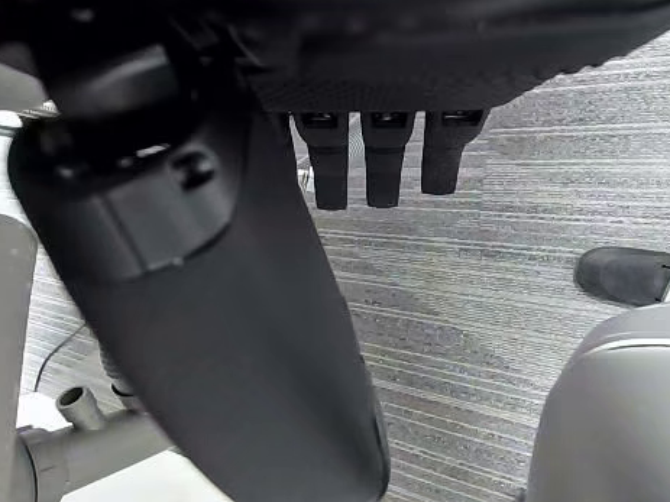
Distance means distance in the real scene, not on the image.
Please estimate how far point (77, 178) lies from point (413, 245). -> 24.1 inches
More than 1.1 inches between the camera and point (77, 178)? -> Yes
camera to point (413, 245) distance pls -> 25.3 inches
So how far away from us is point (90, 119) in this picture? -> 1.9 inches
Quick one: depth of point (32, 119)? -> 2.1 inches
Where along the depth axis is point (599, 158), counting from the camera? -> 20.7 inches
